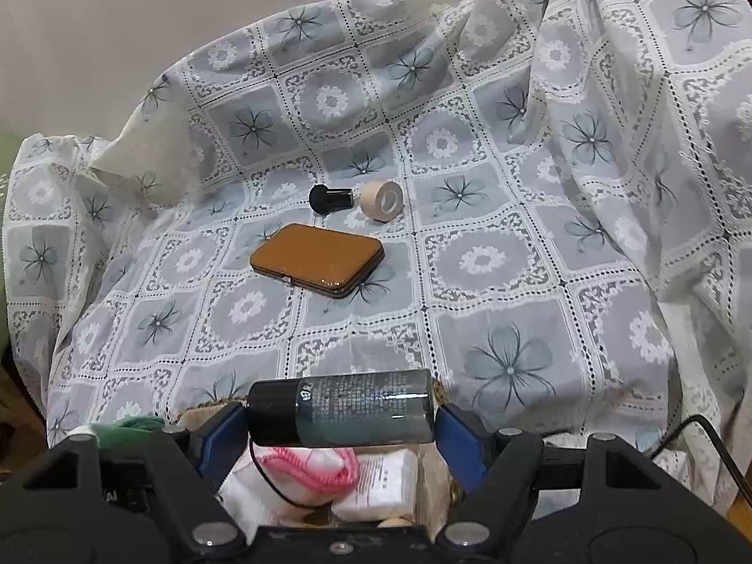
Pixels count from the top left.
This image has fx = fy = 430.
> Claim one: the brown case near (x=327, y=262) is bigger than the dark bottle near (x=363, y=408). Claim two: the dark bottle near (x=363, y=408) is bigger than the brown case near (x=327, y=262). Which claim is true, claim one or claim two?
claim one
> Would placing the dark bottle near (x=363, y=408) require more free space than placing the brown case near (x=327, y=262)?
no
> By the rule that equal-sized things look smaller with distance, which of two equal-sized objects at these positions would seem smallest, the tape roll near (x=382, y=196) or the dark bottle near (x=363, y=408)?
the tape roll
